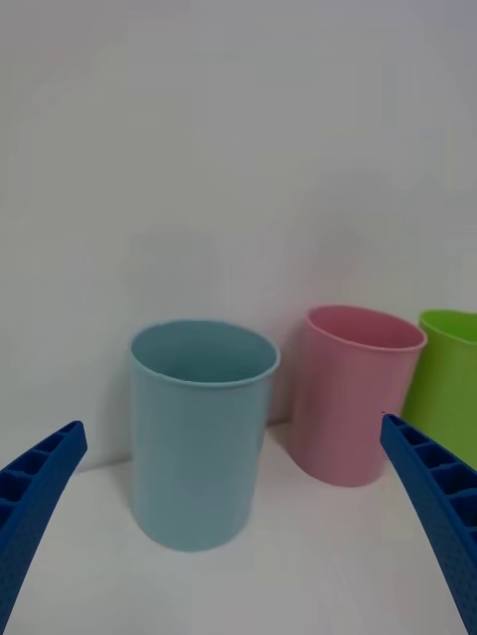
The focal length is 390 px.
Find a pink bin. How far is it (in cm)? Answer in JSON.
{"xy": [347, 373], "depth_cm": 49.6}
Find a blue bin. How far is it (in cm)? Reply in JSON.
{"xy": [199, 411], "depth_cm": 36.4}
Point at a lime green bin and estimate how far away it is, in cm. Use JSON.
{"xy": [442, 395], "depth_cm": 56.3}
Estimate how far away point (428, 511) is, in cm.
10.7
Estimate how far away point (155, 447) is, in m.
0.39
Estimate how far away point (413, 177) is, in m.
0.61
